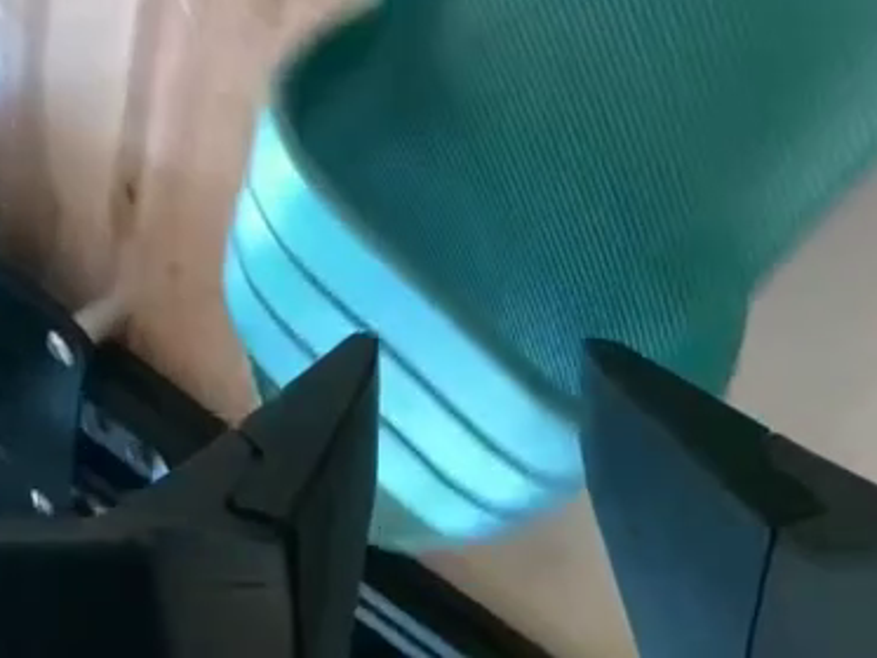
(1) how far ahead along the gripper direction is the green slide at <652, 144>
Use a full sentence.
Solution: Depth-wise, along the approach, the green slide at <652, 144> lies in front of the fingers by 4.0 centimetres.
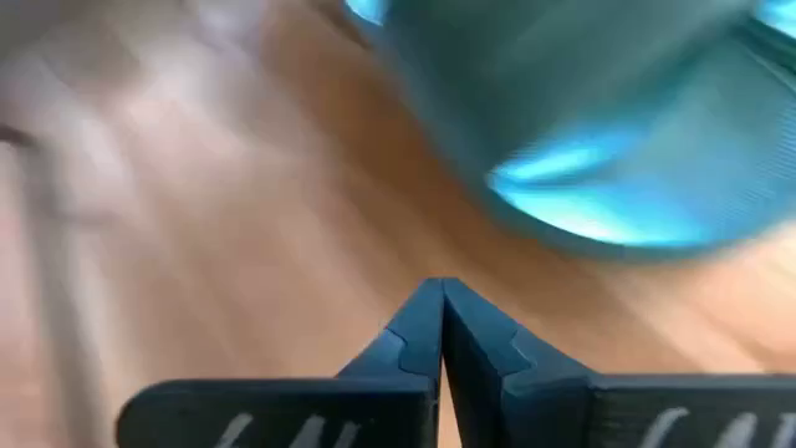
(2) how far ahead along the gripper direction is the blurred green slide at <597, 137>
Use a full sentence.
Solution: Depth-wise, along the approach, the blurred green slide at <597, 137> lies in front of the fingers by 5.9 centimetres.
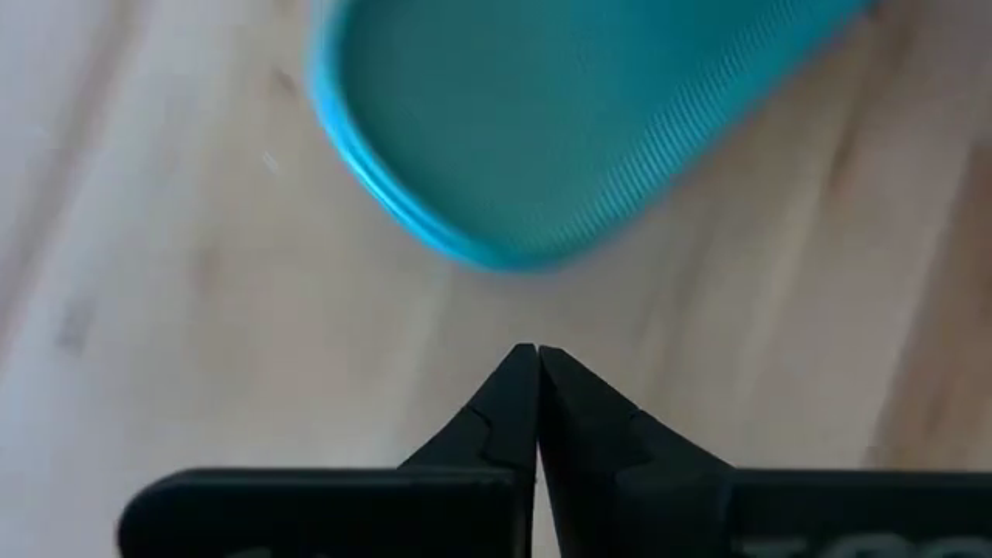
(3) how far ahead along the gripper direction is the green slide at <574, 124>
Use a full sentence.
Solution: Depth-wise, along the approach, the green slide at <574, 124> lies in front of the fingers by 3.4 centimetres.
